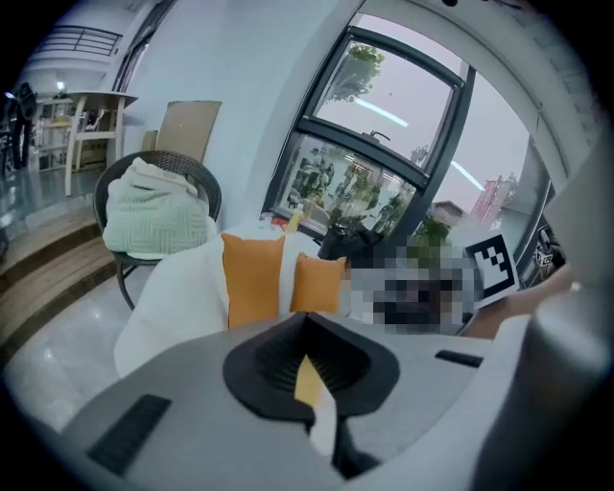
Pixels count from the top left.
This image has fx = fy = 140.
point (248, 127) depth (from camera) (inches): 22.1
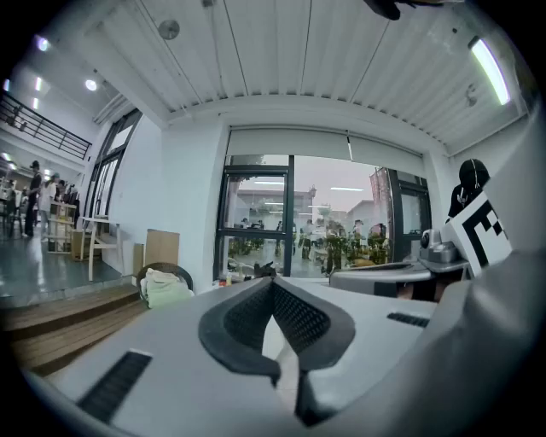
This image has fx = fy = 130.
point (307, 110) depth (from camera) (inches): 56.1
